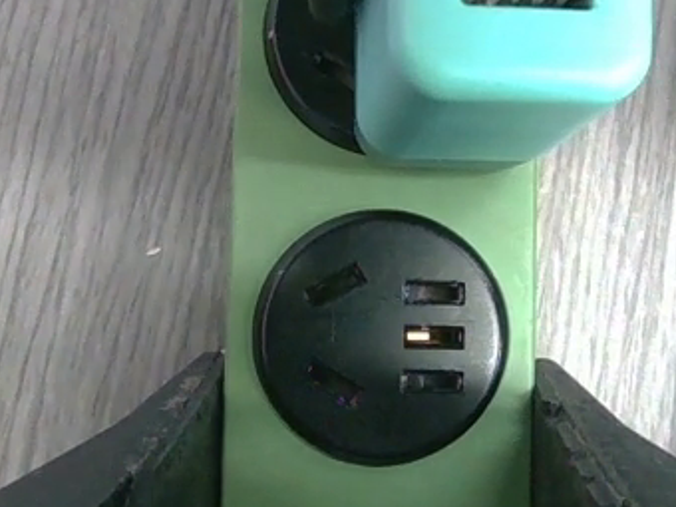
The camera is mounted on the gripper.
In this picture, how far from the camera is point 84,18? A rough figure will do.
That's 168 millimeters.
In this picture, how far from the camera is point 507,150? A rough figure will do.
That's 104 millimeters.
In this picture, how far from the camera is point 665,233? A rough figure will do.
That's 162 millimeters.
